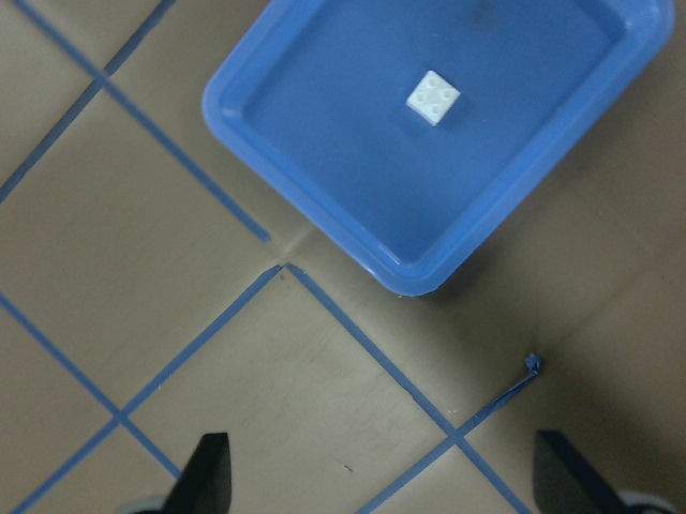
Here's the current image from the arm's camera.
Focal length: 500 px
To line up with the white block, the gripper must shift right.
